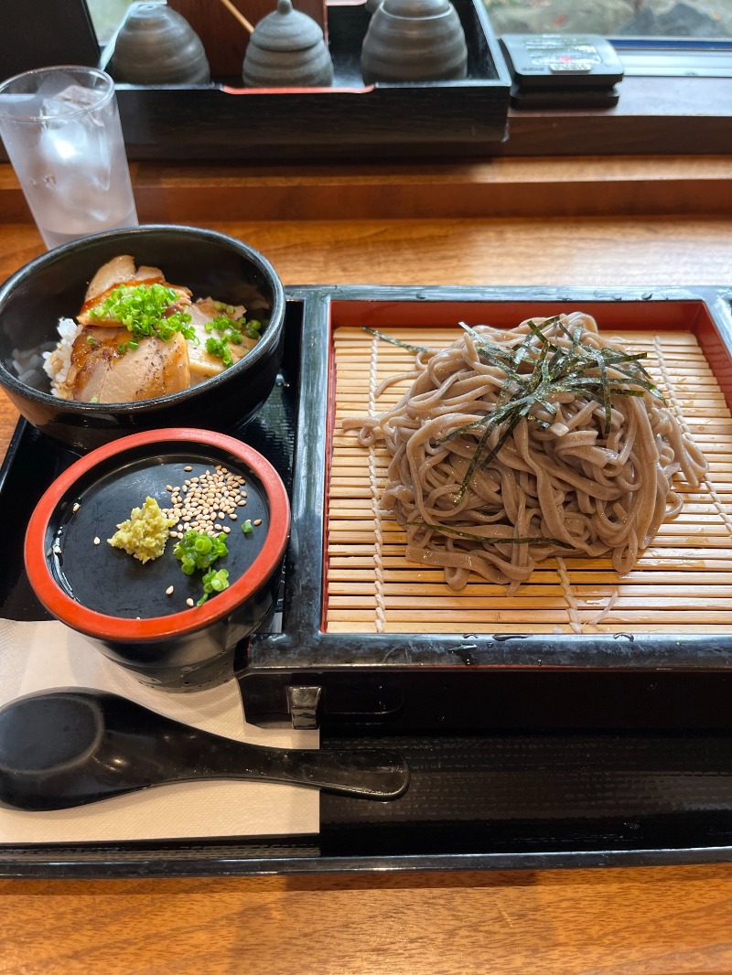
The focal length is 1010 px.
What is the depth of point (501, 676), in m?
0.396
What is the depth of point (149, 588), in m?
0.400
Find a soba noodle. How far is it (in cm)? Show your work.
Pixel: (531, 453)
Edges: (364, 444), (689, 441)
Size in the image = sqrt((689 - 364)**2 + (444 - 441)**2) = 325 px
Physical size ~ 14.5 cm
Distance from the camera = focal length * physical size / size in the image = 1010 * 14.5 / 325 = 45.1 cm
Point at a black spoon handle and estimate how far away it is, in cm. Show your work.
Pixel: (305, 766)
Edges: (188, 751), (408, 778)
Size in the image = sqrt((408 - 188)**2 + (778 - 751)**2) = 222 px
Physical size ~ 9.0 cm
Distance from the camera = focal length * physical size / size in the image = 1010 * 9.0 / 222 = 40.9 cm
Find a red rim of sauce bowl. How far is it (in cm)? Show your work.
Pixel: (188, 615)
Edges: (32, 585), (288, 501)
Size in the image = sqrt((288 - 32)**2 + (585 - 501)**2) = 269 px
Physical size ~ 10.5 cm
Distance from the camera = focal length * physical size / size in the image = 1010 * 10.5 / 269 = 39.4 cm
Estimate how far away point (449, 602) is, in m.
0.428
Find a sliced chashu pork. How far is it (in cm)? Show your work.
Pixel: (125, 368)
Edges: (69, 369), (188, 366)
Size in the image = sqrt((188 - 69)**2 + (369 - 366)**2) = 119 px
Physical size ~ 5.6 cm
Distance from the camera = focal length * physical size / size in the image = 1010 * 5.6 / 119 = 47.5 cm
